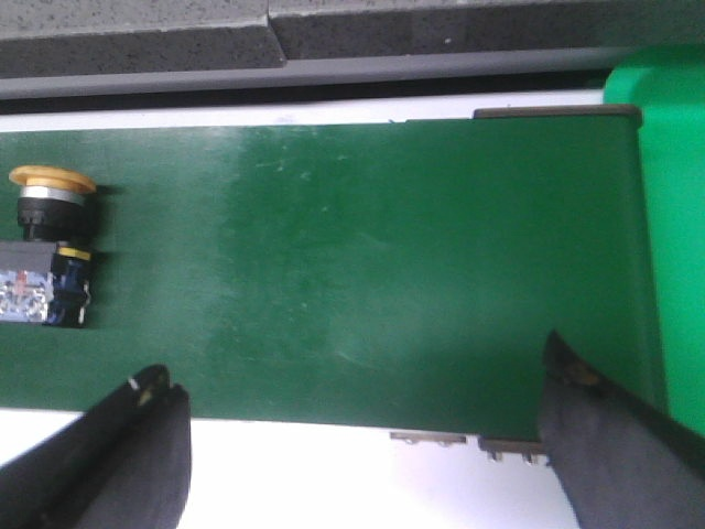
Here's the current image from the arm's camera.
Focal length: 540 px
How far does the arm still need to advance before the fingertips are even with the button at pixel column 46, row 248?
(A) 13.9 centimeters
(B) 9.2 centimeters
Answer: A
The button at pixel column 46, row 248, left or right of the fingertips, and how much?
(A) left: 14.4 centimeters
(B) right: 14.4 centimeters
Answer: A
